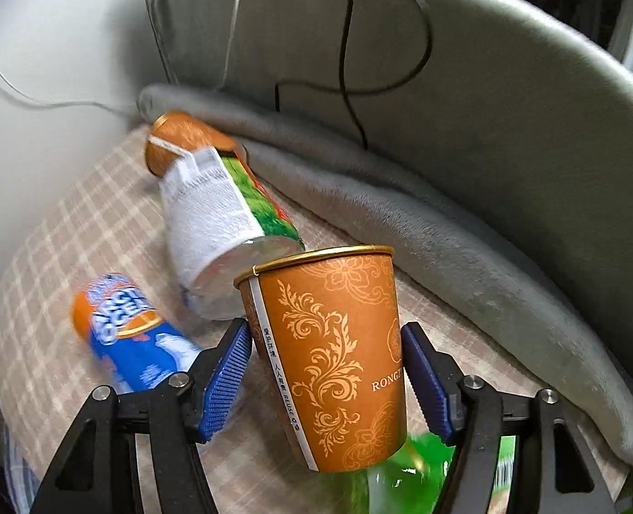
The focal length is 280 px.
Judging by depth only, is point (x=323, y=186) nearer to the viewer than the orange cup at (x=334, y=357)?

No.

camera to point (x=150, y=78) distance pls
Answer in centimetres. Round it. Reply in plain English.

The z-distance from the camera to point (x=150, y=78) is 34 centimetres.

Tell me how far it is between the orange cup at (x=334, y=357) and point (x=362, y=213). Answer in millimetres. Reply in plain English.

The segment joining the orange cup at (x=334, y=357) and point (x=362, y=213) has a length of 132 millimetres.

